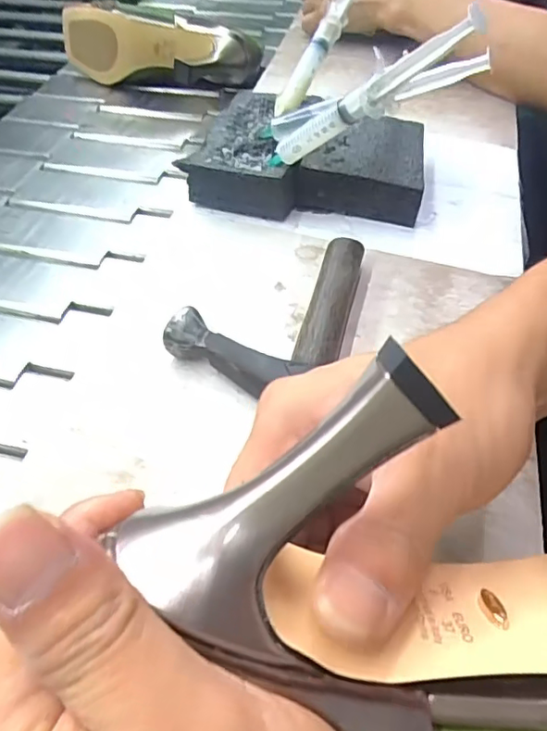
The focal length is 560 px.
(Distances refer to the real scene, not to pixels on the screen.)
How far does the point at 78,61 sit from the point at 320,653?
76.3 centimetres

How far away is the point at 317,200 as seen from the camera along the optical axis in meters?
0.409

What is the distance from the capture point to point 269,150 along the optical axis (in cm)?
41.0

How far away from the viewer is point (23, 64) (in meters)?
0.752

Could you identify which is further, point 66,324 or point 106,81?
point 106,81

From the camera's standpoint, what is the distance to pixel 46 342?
16.31 inches

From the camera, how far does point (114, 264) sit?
1.538 feet

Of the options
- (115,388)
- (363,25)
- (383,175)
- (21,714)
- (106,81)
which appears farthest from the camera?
(106,81)

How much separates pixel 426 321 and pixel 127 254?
0.870 feet

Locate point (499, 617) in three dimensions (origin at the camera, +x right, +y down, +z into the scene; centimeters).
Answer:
(6.2, 6.9, 15.2)

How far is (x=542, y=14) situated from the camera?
48.7cm

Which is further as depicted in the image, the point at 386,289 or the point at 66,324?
the point at 66,324

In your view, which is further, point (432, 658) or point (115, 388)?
point (115, 388)

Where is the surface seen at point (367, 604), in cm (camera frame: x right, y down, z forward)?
(2.3, 5.8, 13.6)

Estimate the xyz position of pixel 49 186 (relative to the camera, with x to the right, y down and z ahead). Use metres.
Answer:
(-0.218, -0.174, 0.551)

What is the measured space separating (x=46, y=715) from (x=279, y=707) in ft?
0.152

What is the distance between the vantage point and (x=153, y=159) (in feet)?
1.901

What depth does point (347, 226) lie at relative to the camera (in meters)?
0.404

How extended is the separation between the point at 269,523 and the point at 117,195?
0.473m

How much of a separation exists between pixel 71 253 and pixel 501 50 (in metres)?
0.415

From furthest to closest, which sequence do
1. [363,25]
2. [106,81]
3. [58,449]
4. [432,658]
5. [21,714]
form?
[106,81], [363,25], [58,449], [432,658], [21,714]

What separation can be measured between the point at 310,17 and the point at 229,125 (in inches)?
11.09

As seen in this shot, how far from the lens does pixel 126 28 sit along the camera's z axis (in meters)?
0.640
